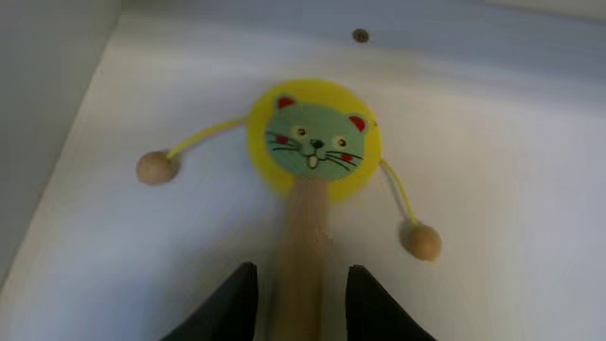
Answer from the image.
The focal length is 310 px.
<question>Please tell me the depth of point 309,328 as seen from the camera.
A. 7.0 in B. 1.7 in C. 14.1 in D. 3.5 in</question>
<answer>D.</answer>
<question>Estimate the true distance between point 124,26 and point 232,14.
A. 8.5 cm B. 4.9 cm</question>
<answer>B.</answer>
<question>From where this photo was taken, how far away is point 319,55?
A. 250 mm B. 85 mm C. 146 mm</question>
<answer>C.</answer>
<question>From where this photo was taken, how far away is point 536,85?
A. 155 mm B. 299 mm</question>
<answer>A.</answer>
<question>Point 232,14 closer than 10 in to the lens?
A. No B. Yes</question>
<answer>B.</answer>
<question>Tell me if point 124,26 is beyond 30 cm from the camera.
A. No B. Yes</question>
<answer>A.</answer>
